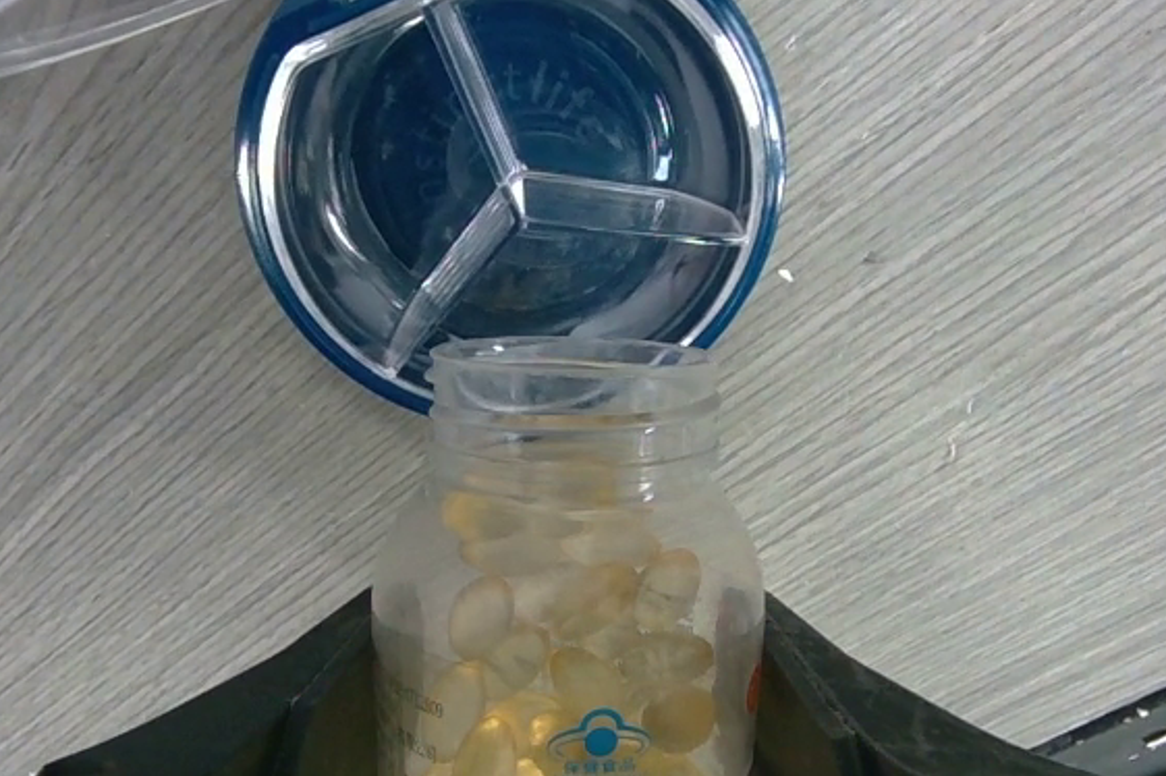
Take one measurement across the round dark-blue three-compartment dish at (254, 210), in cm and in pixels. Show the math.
Physical size ≈ 7.4 cm
Edge pixels: (239, 198), (783, 198)
Size in the image = 783 − 239 = 544 px
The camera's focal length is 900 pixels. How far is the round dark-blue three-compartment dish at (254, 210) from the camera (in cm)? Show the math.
Distance from the camera = focal length × physical size ÷ size in the image = 900 × 7.4 ÷ 544 = 12.2 cm
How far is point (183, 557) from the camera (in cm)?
17.9
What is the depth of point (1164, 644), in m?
0.226
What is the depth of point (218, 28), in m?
0.121
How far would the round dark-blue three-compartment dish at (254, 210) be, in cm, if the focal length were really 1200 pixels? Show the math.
Distance from the camera = focal length × physical size ÷ size in the image = 1200 × 7.4 ÷ 544 = 16.3 cm
